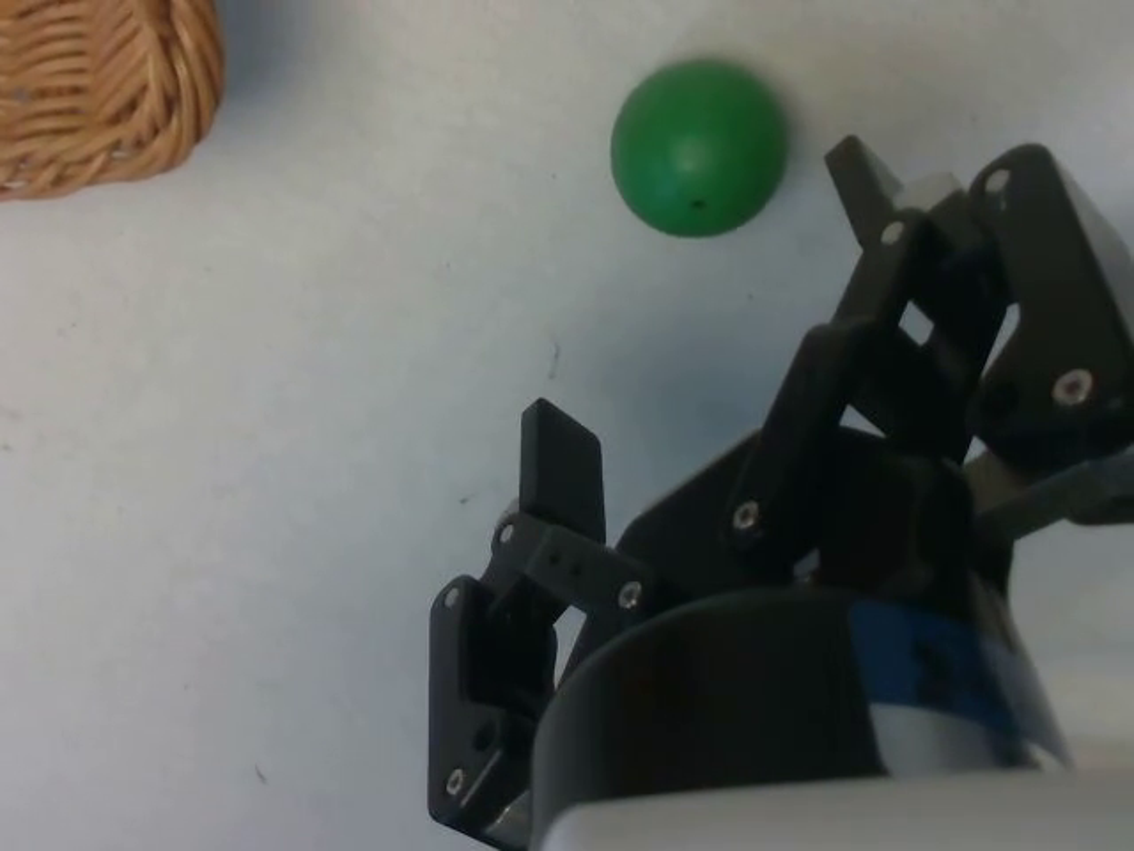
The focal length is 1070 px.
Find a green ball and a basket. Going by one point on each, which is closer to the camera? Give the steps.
Green ball: pixel (699, 142), depth ≈ 25.8 cm
Basket: pixel (112, 84), depth ≈ 23.2 cm
Depths: 23.2 < 25.8
Closer to the camera: basket
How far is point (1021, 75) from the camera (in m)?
0.28
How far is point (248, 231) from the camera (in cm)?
31.8
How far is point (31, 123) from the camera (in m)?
0.23
